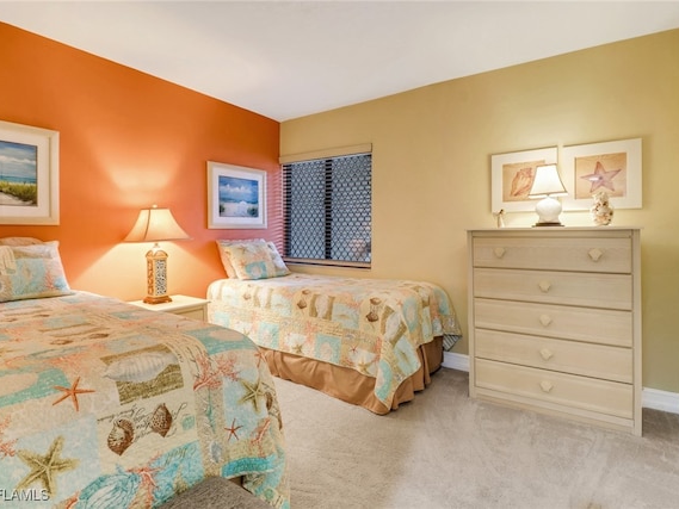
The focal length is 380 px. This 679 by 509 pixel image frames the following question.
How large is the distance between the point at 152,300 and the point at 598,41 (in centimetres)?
352

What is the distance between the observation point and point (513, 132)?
277 cm

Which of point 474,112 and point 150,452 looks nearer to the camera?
point 150,452

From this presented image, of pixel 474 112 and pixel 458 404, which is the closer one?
pixel 458 404

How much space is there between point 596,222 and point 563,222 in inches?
11.8

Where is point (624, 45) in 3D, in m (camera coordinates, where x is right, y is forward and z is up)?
(1.83, 2.38, 1.34)

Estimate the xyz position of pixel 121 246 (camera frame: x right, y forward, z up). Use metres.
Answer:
(-1.64, 2.88, 0.06)

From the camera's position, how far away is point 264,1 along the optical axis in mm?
2081

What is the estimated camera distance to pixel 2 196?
230 centimetres

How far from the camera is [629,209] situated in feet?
7.78

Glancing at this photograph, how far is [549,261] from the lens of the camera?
87.5 inches

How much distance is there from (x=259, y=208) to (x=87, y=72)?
1.76m

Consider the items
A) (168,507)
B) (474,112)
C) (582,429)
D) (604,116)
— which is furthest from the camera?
(474,112)

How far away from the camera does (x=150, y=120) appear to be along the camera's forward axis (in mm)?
3034

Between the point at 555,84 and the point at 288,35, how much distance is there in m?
1.87

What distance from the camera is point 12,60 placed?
234cm

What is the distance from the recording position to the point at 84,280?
2662 mm

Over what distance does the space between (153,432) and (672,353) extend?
2.87 metres

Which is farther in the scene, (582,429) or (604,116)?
(604,116)

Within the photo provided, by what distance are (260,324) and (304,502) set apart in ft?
5.15

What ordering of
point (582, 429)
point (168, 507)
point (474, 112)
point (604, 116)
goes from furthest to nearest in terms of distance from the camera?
point (474, 112), point (604, 116), point (582, 429), point (168, 507)

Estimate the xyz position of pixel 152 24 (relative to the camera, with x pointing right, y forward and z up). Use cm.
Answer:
(-114, 232, 140)

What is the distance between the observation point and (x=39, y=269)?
82.4 inches
